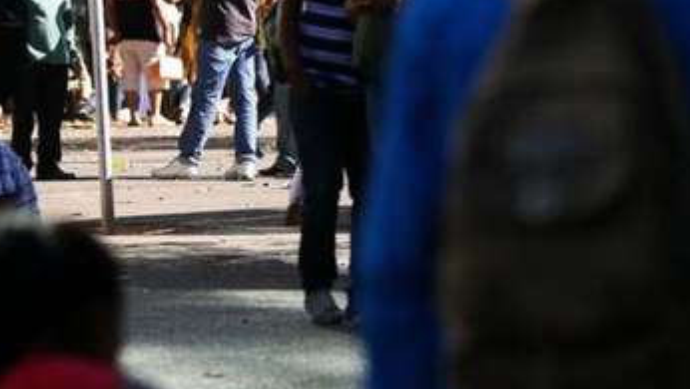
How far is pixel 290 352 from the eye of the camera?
649 inches

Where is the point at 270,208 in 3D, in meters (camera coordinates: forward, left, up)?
(26.51, 0.40, -0.08)

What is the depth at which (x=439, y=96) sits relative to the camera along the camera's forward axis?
19.3ft

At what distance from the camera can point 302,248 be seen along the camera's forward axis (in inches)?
686

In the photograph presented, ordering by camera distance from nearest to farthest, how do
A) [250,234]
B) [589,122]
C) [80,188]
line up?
1. [589,122]
2. [250,234]
3. [80,188]

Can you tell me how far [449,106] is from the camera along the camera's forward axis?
19.2ft

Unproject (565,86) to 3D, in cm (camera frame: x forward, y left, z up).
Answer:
(542, -24, 12)

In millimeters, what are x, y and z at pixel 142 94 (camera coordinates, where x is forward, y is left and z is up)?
(42828, 1760, 867)

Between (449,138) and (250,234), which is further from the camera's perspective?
(250,234)

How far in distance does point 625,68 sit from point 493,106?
152 mm

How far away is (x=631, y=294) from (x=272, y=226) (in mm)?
19206

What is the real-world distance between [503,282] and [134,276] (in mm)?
15047

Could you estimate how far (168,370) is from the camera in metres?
15.9

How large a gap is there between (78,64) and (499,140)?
39737 millimetres

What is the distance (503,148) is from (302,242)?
39.3ft

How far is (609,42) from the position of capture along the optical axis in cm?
546

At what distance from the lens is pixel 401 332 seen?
589 centimetres

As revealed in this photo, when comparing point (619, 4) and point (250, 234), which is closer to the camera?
point (619, 4)

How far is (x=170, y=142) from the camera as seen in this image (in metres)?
38.6

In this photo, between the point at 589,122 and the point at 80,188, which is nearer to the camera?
the point at 589,122

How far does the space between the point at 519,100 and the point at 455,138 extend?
19 centimetres

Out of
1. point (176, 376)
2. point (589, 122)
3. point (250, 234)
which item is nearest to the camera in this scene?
point (589, 122)

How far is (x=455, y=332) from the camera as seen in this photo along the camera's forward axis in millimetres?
5562
